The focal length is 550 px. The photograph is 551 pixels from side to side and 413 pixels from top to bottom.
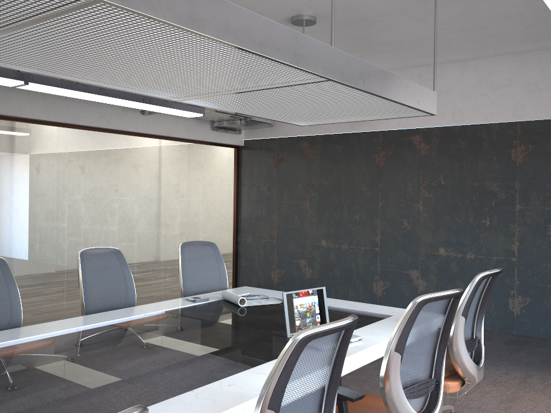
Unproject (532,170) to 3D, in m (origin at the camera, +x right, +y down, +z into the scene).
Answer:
(3.01, -0.43, 6.48)

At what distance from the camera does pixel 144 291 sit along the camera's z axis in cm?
771

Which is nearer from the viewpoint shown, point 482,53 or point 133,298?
point 133,298

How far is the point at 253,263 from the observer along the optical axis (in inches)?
356

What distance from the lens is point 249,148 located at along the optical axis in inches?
358

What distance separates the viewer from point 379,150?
767 cm

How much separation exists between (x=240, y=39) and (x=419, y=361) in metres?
1.81

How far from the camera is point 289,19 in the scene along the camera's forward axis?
5446 millimetres

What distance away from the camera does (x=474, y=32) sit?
5761 mm

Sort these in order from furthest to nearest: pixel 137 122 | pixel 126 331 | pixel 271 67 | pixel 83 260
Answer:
1. pixel 137 122
2. pixel 83 260
3. pixel 126 331
4. pixel 271 67

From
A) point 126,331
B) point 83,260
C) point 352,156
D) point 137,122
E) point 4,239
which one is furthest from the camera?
point 352,156

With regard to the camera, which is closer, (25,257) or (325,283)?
(25,257)

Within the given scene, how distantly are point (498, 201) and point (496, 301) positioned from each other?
1.22m

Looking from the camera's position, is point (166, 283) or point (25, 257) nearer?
point (25, 257)

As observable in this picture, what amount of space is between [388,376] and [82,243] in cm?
528

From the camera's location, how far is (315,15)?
5304 mm

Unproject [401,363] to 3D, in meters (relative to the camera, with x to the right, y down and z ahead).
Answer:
(0.61, 0.76, 2.66)

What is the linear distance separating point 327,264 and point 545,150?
333 cm

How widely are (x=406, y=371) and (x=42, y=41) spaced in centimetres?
237

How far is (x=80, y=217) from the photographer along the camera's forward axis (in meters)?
6.88

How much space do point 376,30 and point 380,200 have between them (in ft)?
8.59

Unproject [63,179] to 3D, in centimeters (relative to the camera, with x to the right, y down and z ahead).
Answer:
(-257, -33, 669)

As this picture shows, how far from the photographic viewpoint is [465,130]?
6.95 metres
